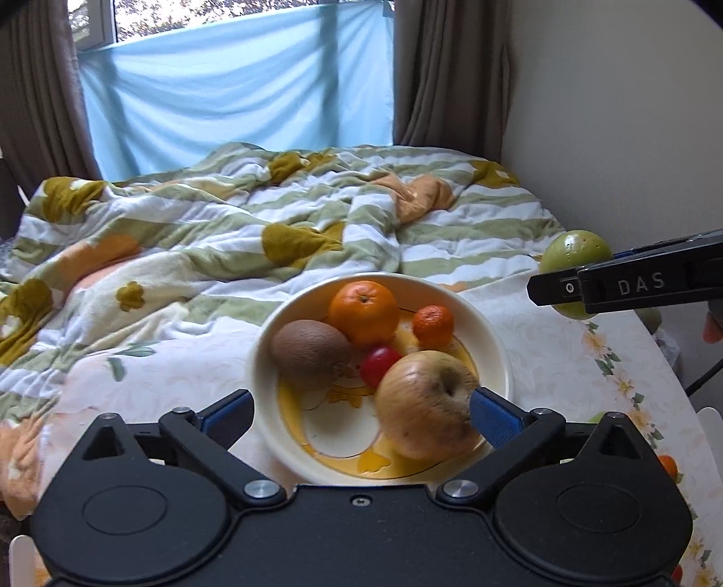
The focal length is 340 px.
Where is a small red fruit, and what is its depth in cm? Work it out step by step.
Position in the image: (382, 357)
Edge pixels: (363, 381), (391, 347)
Span in the image = √((391 - 363)² + (381 - 347)²) = 44 px
Actual span ≈ 3.2 cm
Distance = focal length × actual span / span in the image = 340 × 3.2 / 44 = 24.7 cm
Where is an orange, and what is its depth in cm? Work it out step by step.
Position in the image: (365, 312)
Edge pixels: (339, 289), (392, 337)
Span in the image = √((392 - 339)² + (337 - 289)²) = 72 px
Actual span ≈ 5.6 cm
Distance = focal length × actual span / span in the image = 340 × 5.6 / 72 = 26.4 cm
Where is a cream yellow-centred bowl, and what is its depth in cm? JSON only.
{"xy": [317, 435], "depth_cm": 22.9}
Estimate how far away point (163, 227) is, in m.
0.696
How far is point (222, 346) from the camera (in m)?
0.292
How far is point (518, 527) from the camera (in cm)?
4.6
